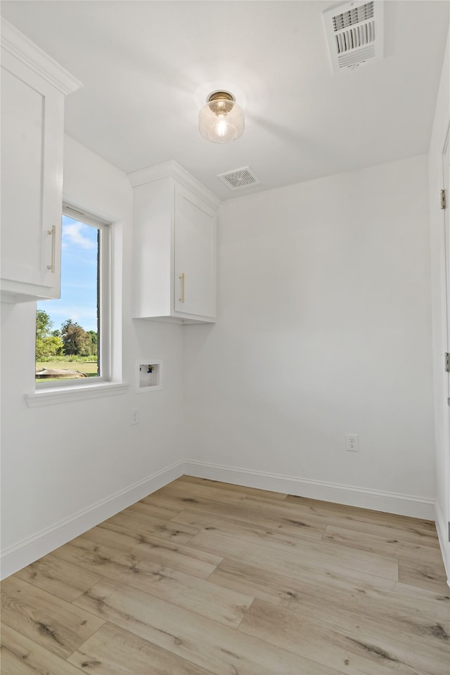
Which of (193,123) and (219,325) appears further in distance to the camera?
(219,325)

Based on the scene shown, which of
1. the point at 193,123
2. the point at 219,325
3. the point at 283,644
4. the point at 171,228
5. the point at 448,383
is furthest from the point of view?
the point at 219,325

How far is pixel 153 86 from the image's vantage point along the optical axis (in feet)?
5.90

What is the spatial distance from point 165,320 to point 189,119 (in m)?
1.46

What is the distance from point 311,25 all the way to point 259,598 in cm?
247

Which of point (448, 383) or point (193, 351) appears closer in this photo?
point (448, 383)

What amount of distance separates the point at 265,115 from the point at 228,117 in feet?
0.92

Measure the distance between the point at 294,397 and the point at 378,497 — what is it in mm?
879

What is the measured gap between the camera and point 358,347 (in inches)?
101

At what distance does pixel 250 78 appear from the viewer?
5.71ft

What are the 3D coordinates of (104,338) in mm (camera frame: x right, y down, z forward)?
(-881, 8, 2607)

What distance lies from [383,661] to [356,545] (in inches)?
31.0

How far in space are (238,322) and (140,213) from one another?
1.15 meters

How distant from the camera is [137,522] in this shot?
7.59ft

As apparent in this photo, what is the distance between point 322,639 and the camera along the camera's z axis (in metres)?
1.36

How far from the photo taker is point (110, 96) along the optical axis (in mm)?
1870

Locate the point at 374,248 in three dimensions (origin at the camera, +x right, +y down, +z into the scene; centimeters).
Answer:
(106, -63, 254)

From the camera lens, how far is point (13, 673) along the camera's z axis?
4.03ft

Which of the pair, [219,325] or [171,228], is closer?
[171,228]

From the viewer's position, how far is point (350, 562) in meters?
1.86

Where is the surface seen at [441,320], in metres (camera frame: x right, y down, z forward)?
(1.18, -0.09, 1.94)

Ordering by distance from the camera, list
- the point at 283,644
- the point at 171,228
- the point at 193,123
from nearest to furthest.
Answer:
the point at 283,644
the point at 193,123
the point at 171,228

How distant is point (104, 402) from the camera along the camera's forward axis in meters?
2.41
